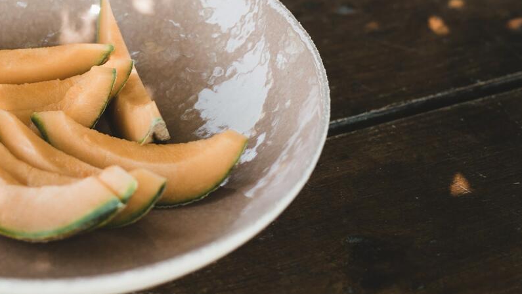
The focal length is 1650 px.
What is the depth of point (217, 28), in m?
1.036
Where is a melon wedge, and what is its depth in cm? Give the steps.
Position in the image: (160, 159)
Endpoints: (32, 119), (228, 172)
Size in the image = √((228 − 32)² + (172 − 119)²) = 203 px
True size ≈ 11.7 cm
Distance from the camera = focal length × true size / size in the image = 1650 × 11.7 / 203 = 95.1 cm
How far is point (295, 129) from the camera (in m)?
0.953
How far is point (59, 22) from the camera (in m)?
1.050
